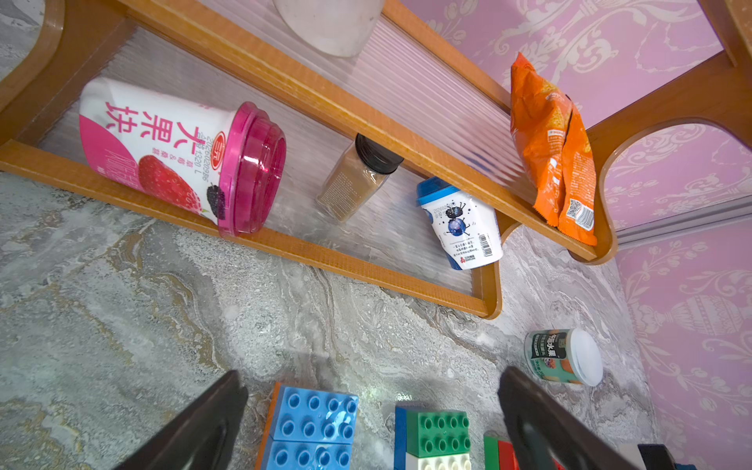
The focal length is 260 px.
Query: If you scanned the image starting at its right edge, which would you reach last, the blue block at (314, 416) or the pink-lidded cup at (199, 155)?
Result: The pink-lidded cup.
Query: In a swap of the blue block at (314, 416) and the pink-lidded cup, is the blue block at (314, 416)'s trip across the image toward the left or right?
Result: Left.
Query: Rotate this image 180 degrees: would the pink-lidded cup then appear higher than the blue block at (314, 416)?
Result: No.
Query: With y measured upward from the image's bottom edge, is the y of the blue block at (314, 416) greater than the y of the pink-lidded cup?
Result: No.
